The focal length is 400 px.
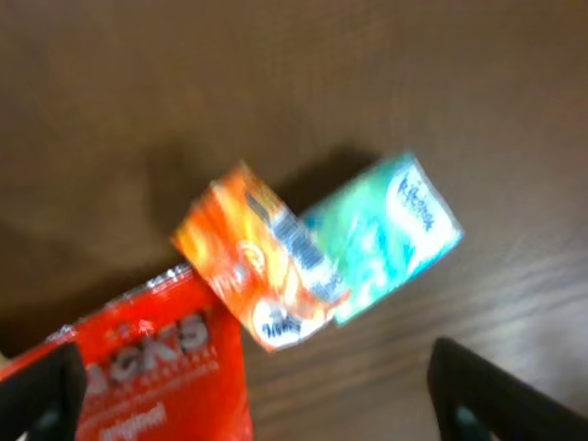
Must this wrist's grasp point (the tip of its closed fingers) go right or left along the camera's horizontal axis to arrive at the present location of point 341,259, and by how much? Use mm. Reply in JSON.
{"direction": "right", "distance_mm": 31}

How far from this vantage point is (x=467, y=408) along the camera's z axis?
3.19 inches

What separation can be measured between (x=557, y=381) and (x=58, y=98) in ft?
1.047

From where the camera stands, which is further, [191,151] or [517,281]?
[517,281]

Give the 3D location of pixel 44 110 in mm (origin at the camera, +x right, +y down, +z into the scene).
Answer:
(-135, -59, 203)

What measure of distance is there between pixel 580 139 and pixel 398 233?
0.131 metres

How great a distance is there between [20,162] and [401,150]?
8.20 inches

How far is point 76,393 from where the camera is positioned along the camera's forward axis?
87 mm

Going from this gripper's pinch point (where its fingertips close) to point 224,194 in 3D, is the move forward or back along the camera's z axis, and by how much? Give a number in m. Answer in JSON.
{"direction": "forward", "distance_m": 0.072}

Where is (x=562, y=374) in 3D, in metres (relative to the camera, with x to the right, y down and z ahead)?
(0.151, 0.087, 0.236)

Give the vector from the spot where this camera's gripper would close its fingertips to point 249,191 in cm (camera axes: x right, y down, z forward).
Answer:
(-1.0, -4.6, 7.7)

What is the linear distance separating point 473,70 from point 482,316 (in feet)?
0.455

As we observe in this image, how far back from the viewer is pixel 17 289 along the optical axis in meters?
0.200

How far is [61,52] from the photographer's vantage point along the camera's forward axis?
0.671 feet

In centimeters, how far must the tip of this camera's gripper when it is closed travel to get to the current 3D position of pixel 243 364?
12.8

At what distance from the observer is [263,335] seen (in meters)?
0.182

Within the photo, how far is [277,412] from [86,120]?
0.190m

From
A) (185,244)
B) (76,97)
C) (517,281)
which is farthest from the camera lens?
(517,281)

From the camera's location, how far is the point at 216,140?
0.214 metres

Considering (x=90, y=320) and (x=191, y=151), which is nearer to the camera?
(x=90, y=320)

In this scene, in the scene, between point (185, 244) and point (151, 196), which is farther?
point (151, 196)

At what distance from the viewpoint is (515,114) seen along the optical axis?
23.5cm

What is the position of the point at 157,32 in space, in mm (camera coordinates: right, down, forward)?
(-75, -103, 211)

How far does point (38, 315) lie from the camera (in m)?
0.201

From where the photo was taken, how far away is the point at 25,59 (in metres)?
0.202

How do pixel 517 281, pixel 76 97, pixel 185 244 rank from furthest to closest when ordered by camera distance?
1. pixel 517 281
2. pixel 76 97
3. pixel 185 244

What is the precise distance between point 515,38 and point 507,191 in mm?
88
